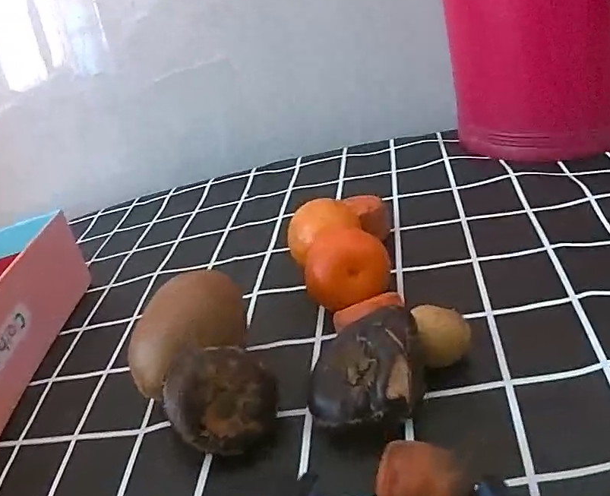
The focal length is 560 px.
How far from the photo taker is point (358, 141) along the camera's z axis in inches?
19.54

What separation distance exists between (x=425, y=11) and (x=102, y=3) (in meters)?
0.285

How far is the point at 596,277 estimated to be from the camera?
0.239m

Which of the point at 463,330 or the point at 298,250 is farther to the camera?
the point at 298,250

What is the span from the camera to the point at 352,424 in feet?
0.607

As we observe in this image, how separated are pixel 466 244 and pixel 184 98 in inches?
12.32

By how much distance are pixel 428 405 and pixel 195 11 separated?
402 mm

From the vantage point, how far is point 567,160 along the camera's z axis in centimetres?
36.1

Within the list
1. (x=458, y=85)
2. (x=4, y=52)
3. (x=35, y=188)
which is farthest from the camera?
(x=35, y=188)

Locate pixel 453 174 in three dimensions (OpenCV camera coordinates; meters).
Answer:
(0.100, -0.052, 0.378)

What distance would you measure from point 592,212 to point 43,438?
0.315 meters

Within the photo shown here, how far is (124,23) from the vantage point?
471 millimetres

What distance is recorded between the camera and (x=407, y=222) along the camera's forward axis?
0.332 meters

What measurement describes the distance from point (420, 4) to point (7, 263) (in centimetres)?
37.7

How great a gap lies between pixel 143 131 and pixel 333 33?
0.635 ft

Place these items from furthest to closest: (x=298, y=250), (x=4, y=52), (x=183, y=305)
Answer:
(x=4, y=52) > (x=298, y=250) > (x=183, y=305)

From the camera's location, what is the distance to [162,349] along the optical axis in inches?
8.55

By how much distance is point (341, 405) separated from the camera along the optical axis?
7.33 inches

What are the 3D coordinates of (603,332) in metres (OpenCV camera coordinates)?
(0.121, 0.031, 0.206)

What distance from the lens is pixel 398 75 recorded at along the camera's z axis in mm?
466

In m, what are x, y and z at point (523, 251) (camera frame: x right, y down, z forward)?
(0.110, -0.001, 0.274)

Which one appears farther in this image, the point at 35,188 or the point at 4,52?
the point at 35,188

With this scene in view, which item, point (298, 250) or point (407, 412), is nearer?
point (407, 412)
